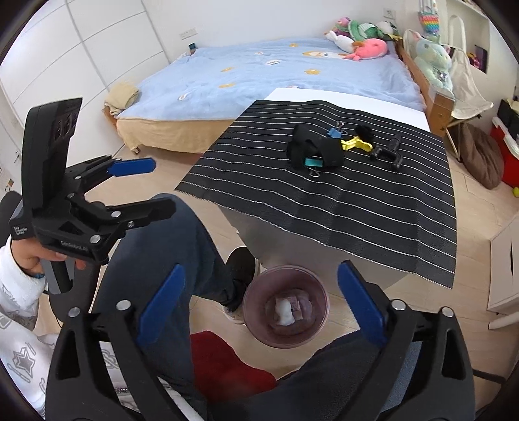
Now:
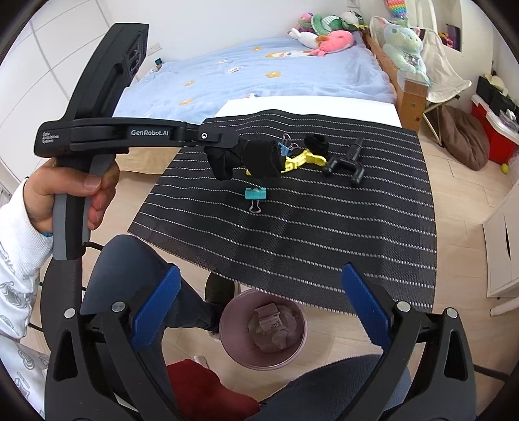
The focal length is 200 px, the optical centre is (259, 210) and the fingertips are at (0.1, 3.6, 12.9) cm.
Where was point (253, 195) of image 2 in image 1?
[313, 165]
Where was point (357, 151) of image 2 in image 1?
[396, 145]
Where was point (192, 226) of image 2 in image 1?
[253, 186]
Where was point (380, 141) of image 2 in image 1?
[414, 140]
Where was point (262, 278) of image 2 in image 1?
[322, 232]
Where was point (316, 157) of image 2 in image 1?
[364, 143]
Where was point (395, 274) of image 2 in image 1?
[427, 242]
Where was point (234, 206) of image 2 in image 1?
[295, 172]
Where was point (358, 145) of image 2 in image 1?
[398, 140]
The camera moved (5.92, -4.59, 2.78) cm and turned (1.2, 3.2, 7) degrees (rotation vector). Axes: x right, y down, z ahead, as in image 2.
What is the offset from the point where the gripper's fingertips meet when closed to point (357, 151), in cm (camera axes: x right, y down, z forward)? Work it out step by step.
In image 1: (396, 145)
Lens distortion: too large to triangulate
Depth by eye ≈ 23.4 cm
Right of the camera ≈ 13.0 cm
Down from the camera ≈ -7.7 cm
Offset = (right, down, depth) - fingertips = (13.0, -7.7, 23.4) - (0.1, 3.6, 12.9) = (12.9, -11.3, 10.5) cm
Between the fingers? no
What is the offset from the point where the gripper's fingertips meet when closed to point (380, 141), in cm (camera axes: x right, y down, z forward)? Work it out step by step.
In image 1: (414, 140)
Lens distortion: too large to triangulate
Depth by eye ≈ 24.9 cm
Right of the camera ≈ 18.3 cm
Down from the camera ≈ -10.3 cm
Offset = (right, down, depth) - fingertips = (18.3, -10.3, 24.9) - (0.1, 3.6, 12.9) = (18.2, -13.9, 12.0) cm
Between the fingers? no
